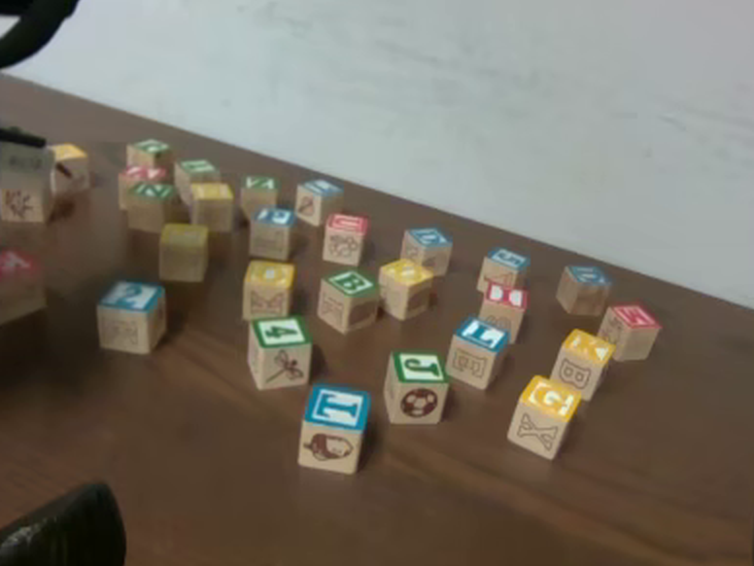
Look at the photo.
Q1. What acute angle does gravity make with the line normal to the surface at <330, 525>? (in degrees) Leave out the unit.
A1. 0

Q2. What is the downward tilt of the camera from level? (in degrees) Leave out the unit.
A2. 29

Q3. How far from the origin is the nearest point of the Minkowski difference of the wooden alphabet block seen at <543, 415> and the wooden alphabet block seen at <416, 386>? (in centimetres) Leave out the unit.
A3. 4.0

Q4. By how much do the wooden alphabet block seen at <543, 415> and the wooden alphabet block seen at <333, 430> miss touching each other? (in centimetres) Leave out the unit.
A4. 8.8

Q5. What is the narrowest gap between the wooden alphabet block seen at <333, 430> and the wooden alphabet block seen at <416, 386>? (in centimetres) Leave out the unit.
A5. 2.7

